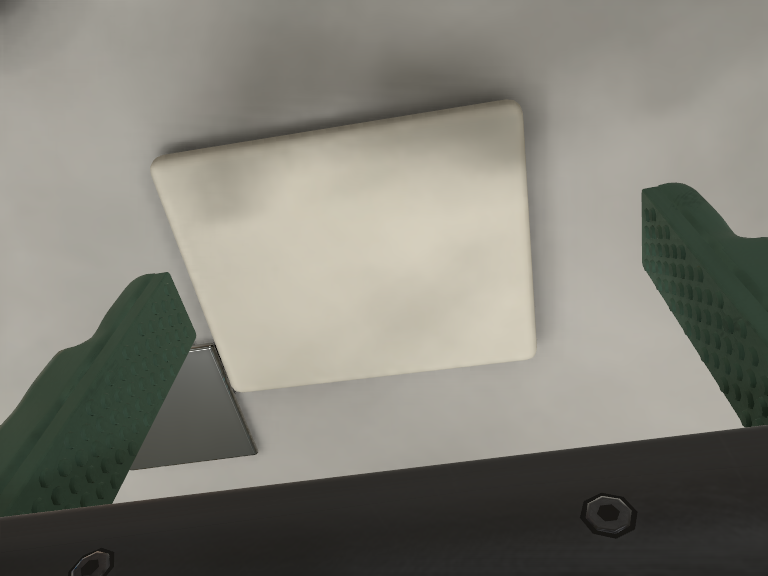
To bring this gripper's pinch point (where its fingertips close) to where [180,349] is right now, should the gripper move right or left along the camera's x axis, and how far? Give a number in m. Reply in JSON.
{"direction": "left", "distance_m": 0.053}

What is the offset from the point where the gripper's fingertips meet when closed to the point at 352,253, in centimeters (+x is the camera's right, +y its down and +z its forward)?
(-1.4, -0.6, 4.5)

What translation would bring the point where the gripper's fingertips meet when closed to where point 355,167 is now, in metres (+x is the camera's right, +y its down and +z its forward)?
(-0.012, -0.030, 0.031)

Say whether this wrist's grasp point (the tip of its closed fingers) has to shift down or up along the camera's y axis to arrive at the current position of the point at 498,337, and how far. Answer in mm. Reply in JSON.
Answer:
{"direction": "down", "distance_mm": 21}

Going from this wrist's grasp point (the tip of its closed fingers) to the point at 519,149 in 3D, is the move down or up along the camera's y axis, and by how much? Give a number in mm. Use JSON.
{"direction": "up", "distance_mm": 34}

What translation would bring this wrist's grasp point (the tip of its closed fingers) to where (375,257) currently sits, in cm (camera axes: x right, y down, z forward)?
(-0.7, -0.5, 4.6)

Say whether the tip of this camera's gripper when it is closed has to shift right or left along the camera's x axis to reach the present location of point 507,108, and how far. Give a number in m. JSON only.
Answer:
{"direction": "right", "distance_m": 0.030}

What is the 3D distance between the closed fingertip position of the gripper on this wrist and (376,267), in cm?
4.8

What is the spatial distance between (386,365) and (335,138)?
0.267 ft

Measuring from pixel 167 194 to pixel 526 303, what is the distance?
117 mm

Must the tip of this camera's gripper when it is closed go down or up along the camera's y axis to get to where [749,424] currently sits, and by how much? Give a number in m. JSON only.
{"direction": "down", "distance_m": 0.026}

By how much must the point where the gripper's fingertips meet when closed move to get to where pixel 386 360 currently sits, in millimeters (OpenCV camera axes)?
(-3, 30, 67)

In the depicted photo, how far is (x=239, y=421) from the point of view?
0.25m

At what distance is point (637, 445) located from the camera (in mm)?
63

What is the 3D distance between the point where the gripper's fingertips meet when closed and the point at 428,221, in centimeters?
4.3

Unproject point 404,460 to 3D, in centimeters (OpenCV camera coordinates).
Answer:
(0.8, 7.0, 25.8)

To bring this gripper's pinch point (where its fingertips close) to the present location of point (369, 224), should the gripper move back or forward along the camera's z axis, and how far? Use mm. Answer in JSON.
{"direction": "forward", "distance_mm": 40}

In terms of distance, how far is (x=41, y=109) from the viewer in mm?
187

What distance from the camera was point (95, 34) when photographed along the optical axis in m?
0.18

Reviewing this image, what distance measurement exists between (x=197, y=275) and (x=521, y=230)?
0.10 meters
